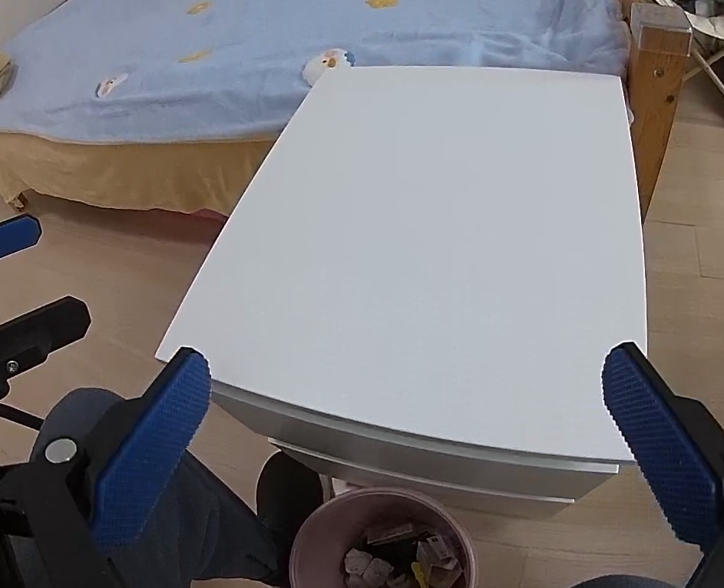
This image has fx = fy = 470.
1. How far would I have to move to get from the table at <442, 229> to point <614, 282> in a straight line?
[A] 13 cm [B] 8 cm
[A] 13 cm
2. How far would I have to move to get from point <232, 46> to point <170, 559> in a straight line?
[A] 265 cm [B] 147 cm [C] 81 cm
[C] 81 cm
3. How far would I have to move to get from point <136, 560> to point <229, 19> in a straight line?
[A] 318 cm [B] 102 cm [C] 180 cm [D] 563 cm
[B] 102 cm
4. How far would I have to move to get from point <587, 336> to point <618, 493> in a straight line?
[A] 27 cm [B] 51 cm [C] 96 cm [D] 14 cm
[B] 51 cm
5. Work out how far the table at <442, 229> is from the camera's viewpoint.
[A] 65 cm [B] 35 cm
[B] 35 cm
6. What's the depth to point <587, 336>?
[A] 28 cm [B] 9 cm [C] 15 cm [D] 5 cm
[A] 28 cm
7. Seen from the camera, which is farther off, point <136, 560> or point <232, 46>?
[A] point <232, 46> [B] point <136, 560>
[A] point <232, 46>
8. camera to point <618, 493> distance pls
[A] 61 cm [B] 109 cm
[A] 61 cm
